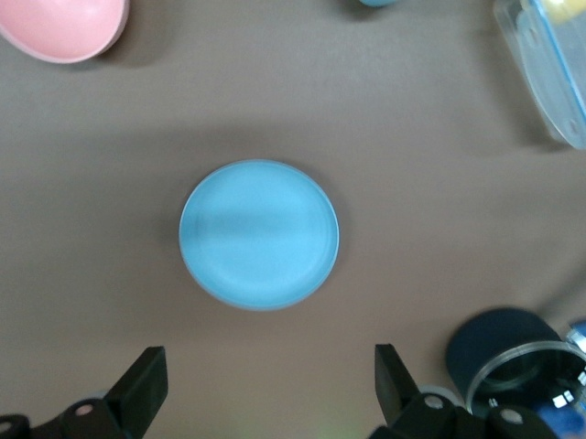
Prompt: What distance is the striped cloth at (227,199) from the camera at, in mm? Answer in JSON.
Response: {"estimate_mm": null}

Prompt: Need depth of the blue plate at (260,235) from the camera. In mm, please. Answer in JSON.
Response: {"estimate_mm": 463}

